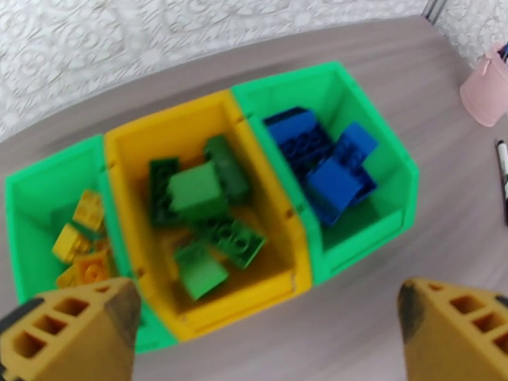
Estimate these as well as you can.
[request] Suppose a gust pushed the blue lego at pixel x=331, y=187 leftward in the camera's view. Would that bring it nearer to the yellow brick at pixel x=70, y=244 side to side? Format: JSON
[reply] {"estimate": "yes"}
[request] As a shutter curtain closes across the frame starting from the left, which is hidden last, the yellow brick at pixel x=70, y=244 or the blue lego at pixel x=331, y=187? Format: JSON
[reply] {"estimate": "the blue lego"}
